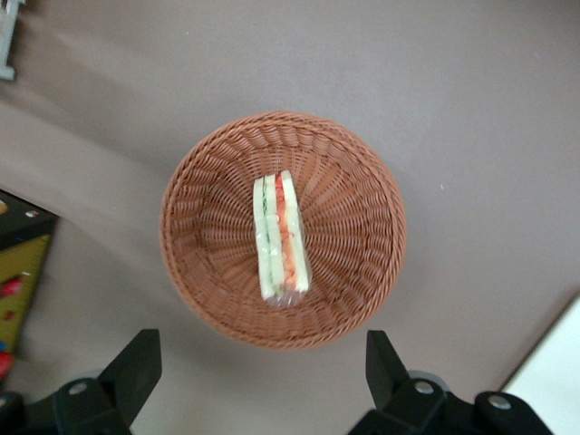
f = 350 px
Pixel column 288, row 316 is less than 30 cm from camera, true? No
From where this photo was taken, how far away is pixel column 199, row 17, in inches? About 16 in
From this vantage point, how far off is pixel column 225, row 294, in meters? About 0.47 m
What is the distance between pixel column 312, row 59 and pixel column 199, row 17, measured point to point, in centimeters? About 14 cm
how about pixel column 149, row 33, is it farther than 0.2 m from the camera Yes
